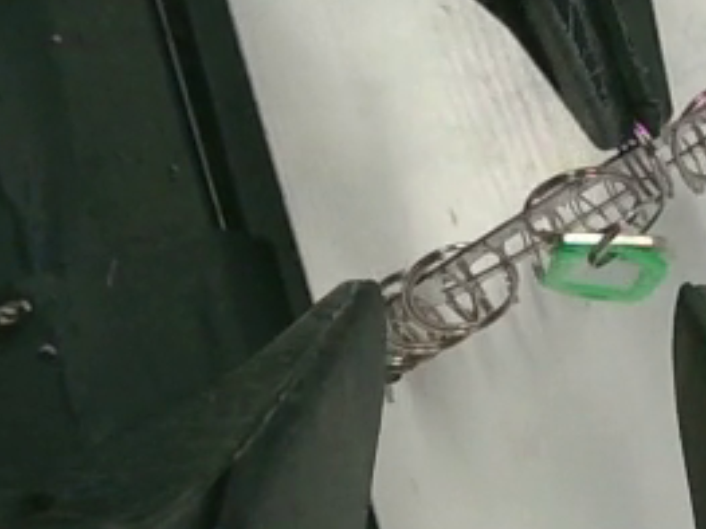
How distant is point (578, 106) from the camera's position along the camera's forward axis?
0.566ft

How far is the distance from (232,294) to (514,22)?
23.2 cm

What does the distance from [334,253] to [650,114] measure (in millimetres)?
227

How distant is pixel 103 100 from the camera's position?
395mm

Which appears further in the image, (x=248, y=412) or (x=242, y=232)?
(x=242, y=232)

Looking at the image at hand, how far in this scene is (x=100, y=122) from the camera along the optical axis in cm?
39.4

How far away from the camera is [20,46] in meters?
0.40

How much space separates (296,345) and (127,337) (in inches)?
10.90

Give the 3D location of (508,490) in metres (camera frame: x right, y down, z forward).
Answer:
(0.056, 0.080, 0.382)

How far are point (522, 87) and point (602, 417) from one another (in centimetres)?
12.5

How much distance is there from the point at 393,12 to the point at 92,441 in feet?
0.60

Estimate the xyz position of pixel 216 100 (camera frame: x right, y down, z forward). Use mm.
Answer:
(-48, -60, 394)

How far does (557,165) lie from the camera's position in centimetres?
38.5

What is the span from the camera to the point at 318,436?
0.363ft

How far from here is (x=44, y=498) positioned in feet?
0.28

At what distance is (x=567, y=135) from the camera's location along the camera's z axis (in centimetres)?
38.5

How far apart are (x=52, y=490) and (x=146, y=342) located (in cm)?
30.9

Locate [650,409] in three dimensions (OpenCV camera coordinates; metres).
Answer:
(0.109, 0.053, 0.380)

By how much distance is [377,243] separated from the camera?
38.8 centimetres

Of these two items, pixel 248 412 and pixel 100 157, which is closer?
pixel 248 412
